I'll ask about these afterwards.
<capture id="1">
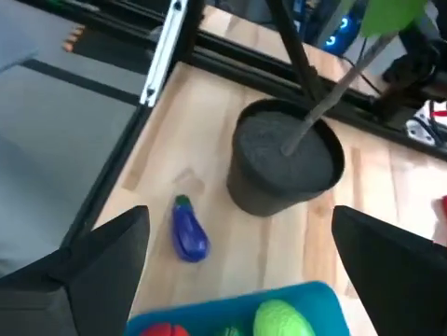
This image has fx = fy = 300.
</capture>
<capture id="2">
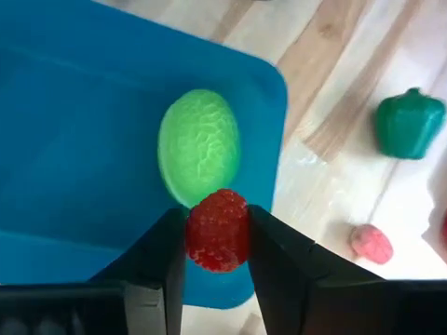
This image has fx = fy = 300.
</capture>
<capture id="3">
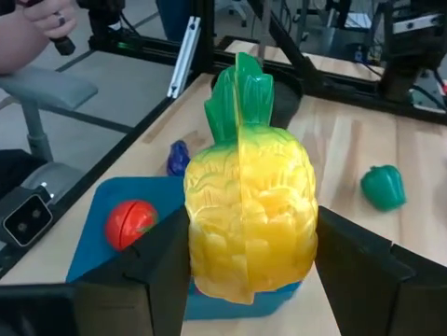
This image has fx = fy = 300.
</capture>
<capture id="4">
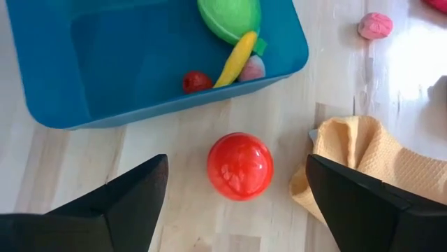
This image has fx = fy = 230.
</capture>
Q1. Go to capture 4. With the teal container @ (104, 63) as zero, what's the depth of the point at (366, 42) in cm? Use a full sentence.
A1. From the viewpoint, the point at (366, 42) is farther than the teal container @ (104, 63) by approximately 5.1 cm.

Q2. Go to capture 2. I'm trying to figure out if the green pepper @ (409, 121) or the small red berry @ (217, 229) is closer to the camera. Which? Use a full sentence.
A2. Between the green pepper @ (409, 121) and the small red berry @ (217, 229), the lens is nearest to the small red berry.

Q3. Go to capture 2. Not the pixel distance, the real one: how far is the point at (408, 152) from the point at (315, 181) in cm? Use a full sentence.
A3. The straight-line distance between the point at (408, 152) and the point at (315, 181) is 7.8 cm.

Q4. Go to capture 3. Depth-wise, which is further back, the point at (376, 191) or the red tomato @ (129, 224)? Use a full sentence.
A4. Ranking the point at (376, 191) and the red tomato @ (129, 224) by depth, the farther comes out as the point at (376, 191).

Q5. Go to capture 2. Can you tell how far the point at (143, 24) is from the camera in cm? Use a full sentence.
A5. Looking through the camera, the point at (143, 24) is about 13.8 cm away.

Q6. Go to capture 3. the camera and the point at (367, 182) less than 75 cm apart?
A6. Yes.

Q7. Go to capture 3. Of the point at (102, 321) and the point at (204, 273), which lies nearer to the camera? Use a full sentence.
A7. Between the point at (102, 321) and the point at (204, 273), the one that comes first in depth is the point at (102, 321).

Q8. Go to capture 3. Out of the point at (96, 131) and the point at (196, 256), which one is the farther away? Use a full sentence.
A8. Comparing the point at (96, 131) with the point at (196, 256), the object at greater depth is the point at (96, 131).

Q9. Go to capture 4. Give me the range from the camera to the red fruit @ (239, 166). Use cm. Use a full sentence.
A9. From the lens, the red fruit @ (239, 166) is about 17.3 cm away.

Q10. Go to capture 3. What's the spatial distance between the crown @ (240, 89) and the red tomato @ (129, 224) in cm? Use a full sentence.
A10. The actual distance between the crown @ (240, 89) and the red tomato @ (129, 224) is close to 22.4 cm.

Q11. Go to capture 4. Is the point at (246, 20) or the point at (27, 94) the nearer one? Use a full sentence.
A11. Comparing the point at (246, 20) and the point at (27, 94), the smaller distance from the camera belongs to the point at (27, 94).

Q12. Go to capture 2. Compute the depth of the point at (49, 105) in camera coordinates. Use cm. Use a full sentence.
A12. The distance from the camera to the point at (49, 105) is 17.6 cm.

